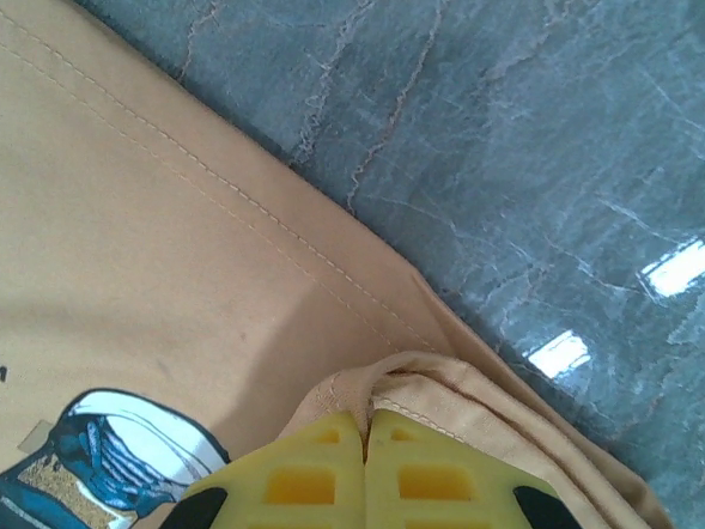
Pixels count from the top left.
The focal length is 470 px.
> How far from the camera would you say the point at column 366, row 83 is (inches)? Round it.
Roughly 4 inches.
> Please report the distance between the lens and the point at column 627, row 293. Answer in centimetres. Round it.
Roughly 11 centimetres.
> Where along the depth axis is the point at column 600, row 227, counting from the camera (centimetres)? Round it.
Roughly 10 centimetres.
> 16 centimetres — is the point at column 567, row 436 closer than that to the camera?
Yes.
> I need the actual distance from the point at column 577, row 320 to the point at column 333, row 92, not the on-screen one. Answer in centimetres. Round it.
Roughly 8 centimetres.
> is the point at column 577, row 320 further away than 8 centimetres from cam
Yes.
